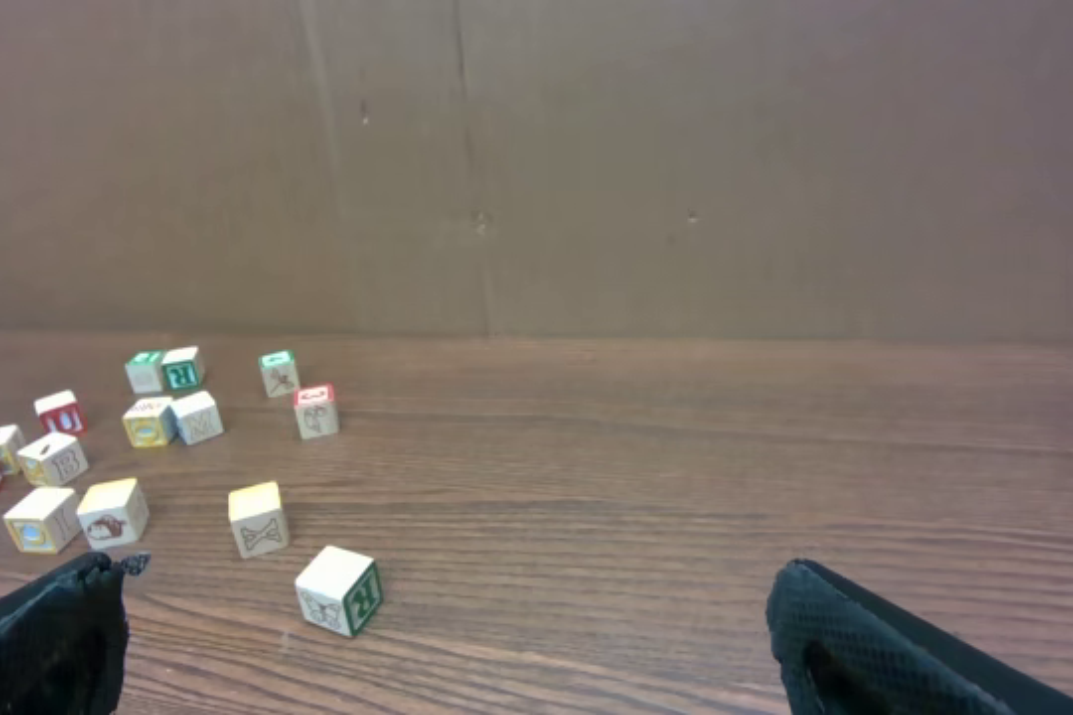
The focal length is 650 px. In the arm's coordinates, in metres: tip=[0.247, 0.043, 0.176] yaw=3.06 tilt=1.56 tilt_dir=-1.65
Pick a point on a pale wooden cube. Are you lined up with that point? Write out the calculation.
Pale wooden cube: at (338, 582)
Where the gripper would land if lowered vertically: below the picture
Error right in the picture ≈ -0.079 m
Error up in the picture ≈ 0.169 m
Picture right, in the arm's axes = (cos(yaw), sin(yaw)) = (cos(3.06), sin(3.06)) = (-0.997, 0.082)
Picture up, in the arm's axes = (-sin(yaw), cos(yaw)) = (-0.082, -0.997)
Move = error right * picture right + error up * picture up = -0.079 * (-0.997, 0.082) + 0.169 * (-0.082, -0.997) = (0.065, -0.175) m
Goal = tip + move = (0.247, 0.043) + (0.065, -0.175) = (0.312, -0.132) m
Distance to move = sqrt(0.065^2 + (-0.175)^2) = 0.187 m
Lined up (within 0.02 m)? 0.187 >= 0.02, so no
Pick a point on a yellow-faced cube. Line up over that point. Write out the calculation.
Yellow-faced cube: at (42, 525)
Where the gripper would land if lowered vertically: below the picture
Error right in the picture ≈ -0.284 m
Error up in the picture ≈ 0.243 m
Picture right, in the arm's axes = (cos(yaw), sin(yaw)) = (cos(3.06), sin(3.06)) = (-0.997, 0.082)
Picture up, in the arm's axes = (-sin(yaw), cos(yaw)) = (-0.082, -0.997)
Move = error right * picture right + error up * picture up = -0.284 * (-0.997, 0.082) + 0.243 * (-0.082, -0.997) = (0.263, -0.266) m
Goal = tip + move = (0.247, 0.043) + (0.263, -0.266) = (0.510, -0.223) m
Distance to move = sqrt(0.263^2 + (-0.266)^2) = 0.374 m
Lined up to begin with (within 0.02 m)? 0.374 >= 0.02, so no
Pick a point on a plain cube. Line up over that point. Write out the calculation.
Plain cube: at (114, 515)
Where the gripper would land if lowered vertically: below the picture
Error right in the picture ≈ -0.238 m
Error up in the picture ≈ 0.246 m
Picture right, in the arm's axes = (cos(yaw), sin(yaw)) = (cos(3.06), sin(3.06)) = (-0.997, 0.082)
Picture up, in the arm's axes = (-sin(yaw), cos(yaw)) = (-0.082, -0.997)
Move = error right * picture right + error up * picture up = -0.238 * (-0.997, 0.082) + 0.246 * (-0.082, -0.997) = (0.217, -0.265) m
Goal = tip + move = (0.247, 0.043) + (0.217, -0.265) = (0.464, -0.222) m
Distance to move = sqrt(0.217^2 + (-0.265)^2) = 0.343 m
Lined up to begin with (within 0.02 m)? 0.343 >= 0.02, so no
